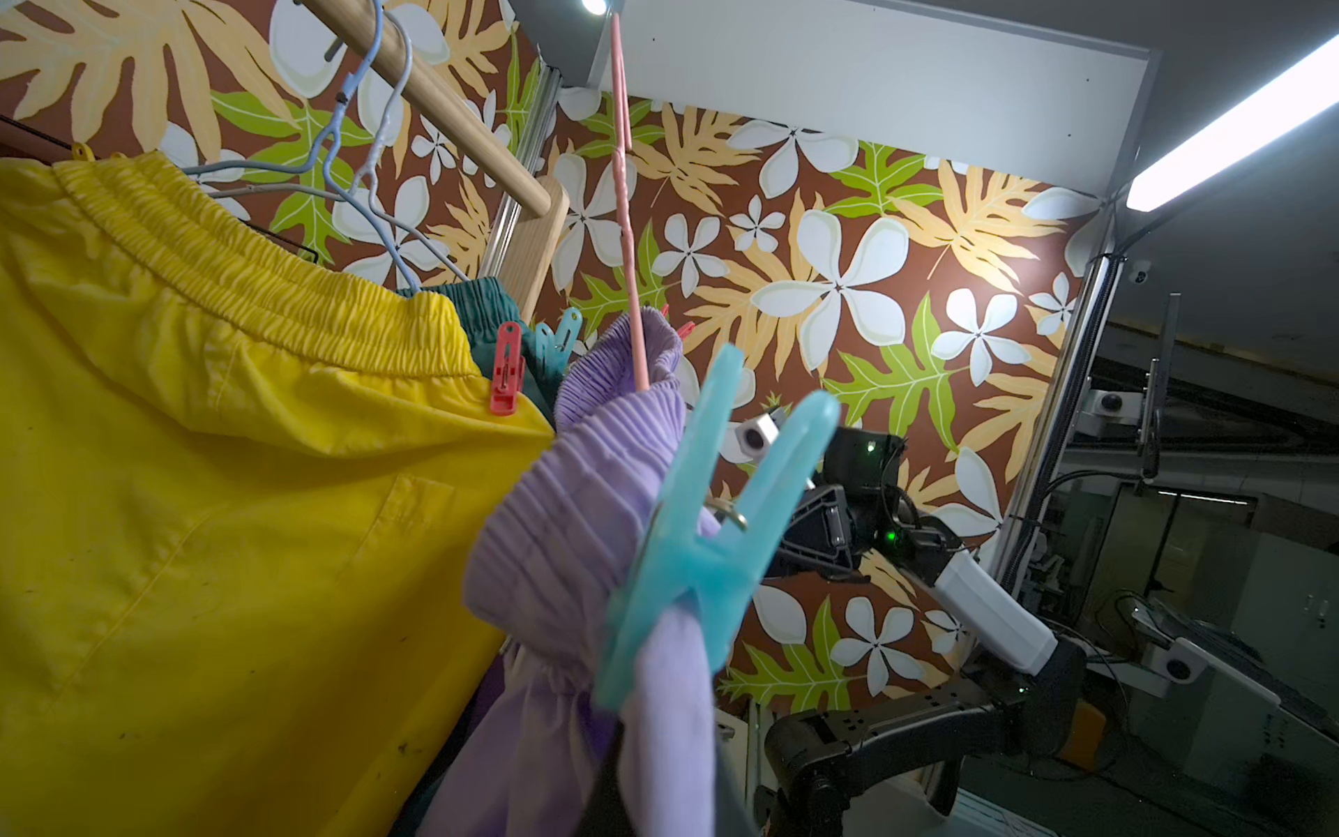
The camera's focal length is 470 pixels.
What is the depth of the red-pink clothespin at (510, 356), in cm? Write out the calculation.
True span: about 5.2 cm
Edges: (504, 415), (514, 322)
Span in pixels = sqrt((514 - 504)^2 + (415 - 322)^2) = 94 px
Depth = focal length * true span / span in pixels = 470 * 5.2 / 94 = 26.0 cm
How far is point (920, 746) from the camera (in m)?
0.502
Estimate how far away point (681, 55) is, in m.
0.913
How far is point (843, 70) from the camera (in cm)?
84.9
